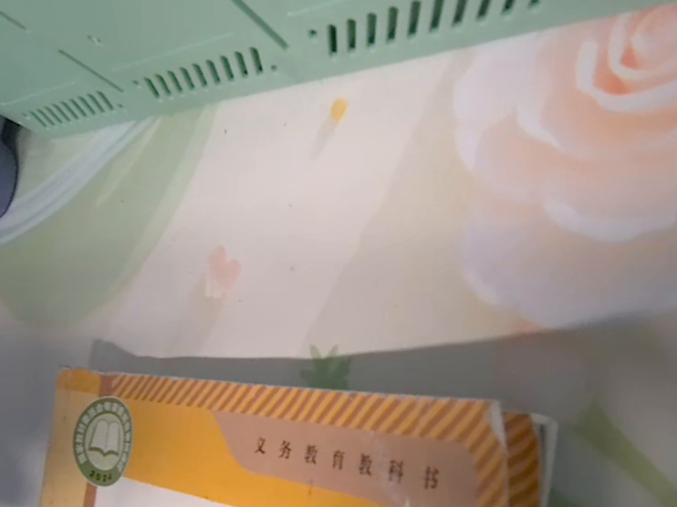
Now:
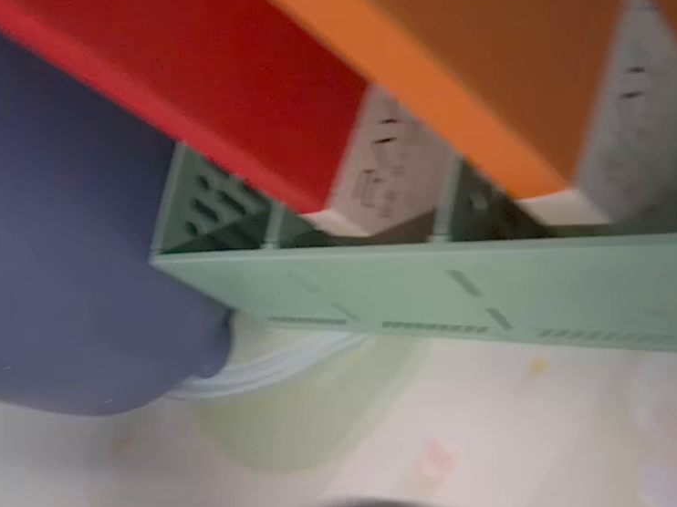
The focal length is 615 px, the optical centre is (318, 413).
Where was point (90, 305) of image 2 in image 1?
out of view
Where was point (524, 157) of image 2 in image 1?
out of view
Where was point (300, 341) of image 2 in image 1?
[82, 150]
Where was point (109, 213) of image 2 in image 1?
out of view
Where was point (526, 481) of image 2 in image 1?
[321, 280]
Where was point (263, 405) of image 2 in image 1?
[47, 243]
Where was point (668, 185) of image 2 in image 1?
out of view
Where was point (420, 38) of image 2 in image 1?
out of view
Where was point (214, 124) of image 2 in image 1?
out of view
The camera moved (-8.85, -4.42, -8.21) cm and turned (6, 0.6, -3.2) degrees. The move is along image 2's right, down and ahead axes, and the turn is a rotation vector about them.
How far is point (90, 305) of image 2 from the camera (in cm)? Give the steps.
Match in image 1: out of view, so can't triangulate
Estimated depth ≈ 30.2 cm
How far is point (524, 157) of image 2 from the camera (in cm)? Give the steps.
Match in image 1: out of view, so can't triangulate
Estimated depth ≈ 16.8 cm
